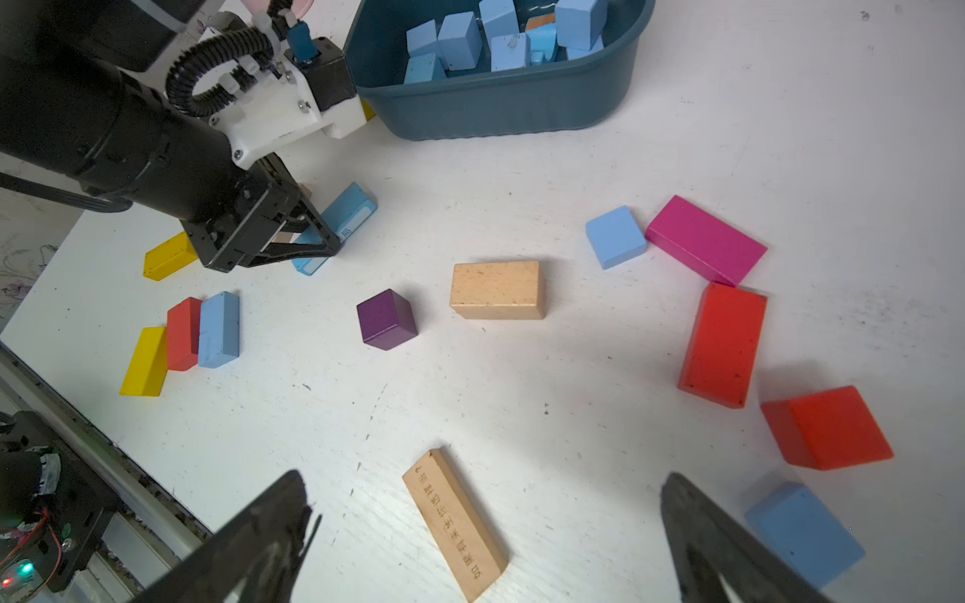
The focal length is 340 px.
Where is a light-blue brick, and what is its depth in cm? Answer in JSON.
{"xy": [219, 342], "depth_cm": 29.5}
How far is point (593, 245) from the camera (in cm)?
23.0
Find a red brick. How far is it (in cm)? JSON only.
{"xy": [826, 430], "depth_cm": 15.6}
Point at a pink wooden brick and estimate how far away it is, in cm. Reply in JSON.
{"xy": [715, 249], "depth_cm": 20.4}
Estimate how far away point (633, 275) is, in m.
0.228
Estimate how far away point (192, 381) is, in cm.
31.2
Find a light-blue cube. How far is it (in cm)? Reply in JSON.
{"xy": [792, 522], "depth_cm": 15.9}
